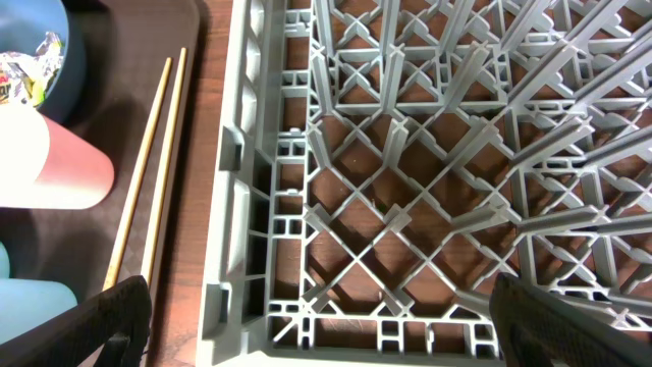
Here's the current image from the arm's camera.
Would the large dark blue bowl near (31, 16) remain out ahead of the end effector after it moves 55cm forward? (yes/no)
no
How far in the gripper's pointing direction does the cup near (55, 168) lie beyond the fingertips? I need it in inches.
5.8in
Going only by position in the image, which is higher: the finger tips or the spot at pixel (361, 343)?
the finger tips
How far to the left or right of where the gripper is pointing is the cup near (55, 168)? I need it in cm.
19.5cm left
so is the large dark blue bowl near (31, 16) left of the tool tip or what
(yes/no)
yes
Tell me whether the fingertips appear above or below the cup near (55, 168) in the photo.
below
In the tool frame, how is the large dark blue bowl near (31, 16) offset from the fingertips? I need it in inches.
12.0in left / 3.4in up / 12.0in forward
